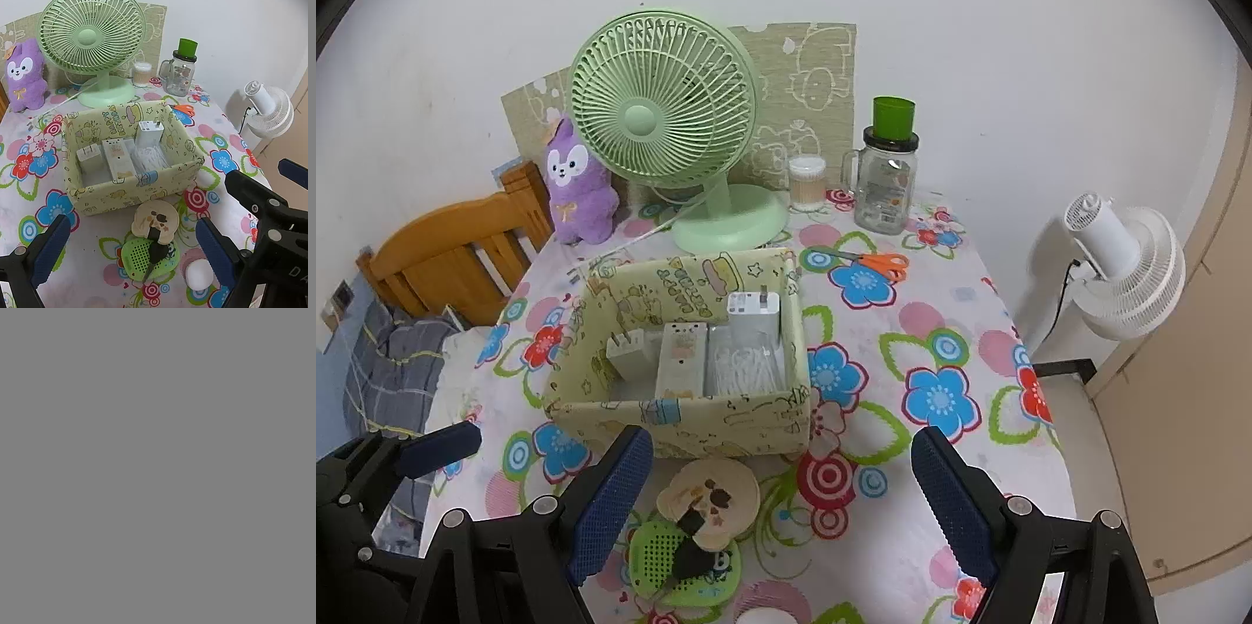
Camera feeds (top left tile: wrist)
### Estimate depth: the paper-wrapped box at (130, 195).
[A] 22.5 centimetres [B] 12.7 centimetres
[A]

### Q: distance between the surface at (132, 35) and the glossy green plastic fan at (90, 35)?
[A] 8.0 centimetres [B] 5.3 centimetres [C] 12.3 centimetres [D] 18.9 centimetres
[A]

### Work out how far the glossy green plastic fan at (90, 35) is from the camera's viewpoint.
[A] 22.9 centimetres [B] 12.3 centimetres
[A]

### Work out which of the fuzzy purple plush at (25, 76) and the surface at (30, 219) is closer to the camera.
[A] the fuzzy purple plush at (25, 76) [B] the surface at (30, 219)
[B]

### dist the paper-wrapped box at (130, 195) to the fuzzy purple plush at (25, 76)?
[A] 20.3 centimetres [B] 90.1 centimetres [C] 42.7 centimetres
[C]

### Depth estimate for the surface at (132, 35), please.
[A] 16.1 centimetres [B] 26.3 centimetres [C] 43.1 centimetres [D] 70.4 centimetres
[B]

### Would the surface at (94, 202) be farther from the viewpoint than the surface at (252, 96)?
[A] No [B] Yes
[A]

